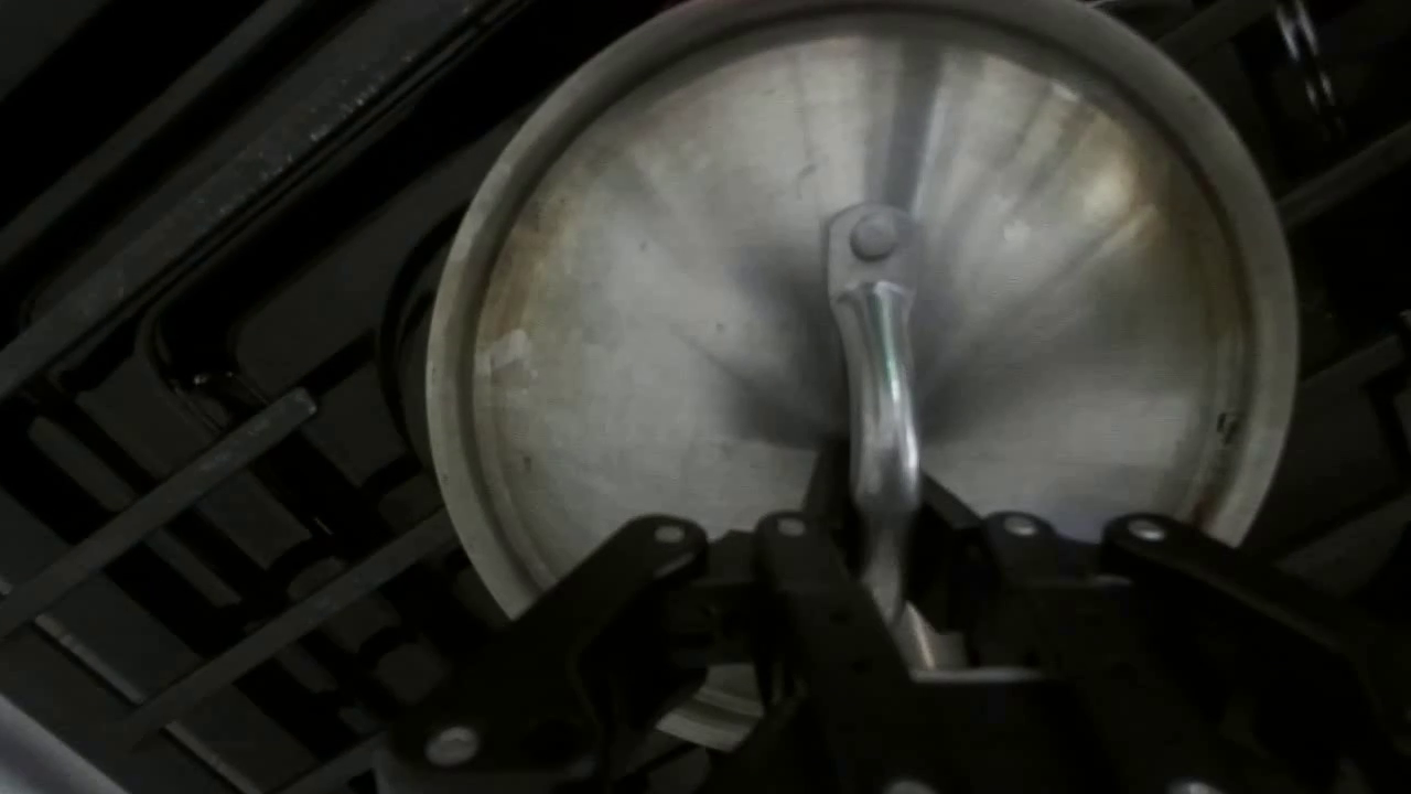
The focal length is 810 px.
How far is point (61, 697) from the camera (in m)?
0.259
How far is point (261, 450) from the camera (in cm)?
22.7
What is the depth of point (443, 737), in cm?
8.4
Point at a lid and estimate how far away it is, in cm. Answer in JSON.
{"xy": [639, 395], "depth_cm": 17.7}
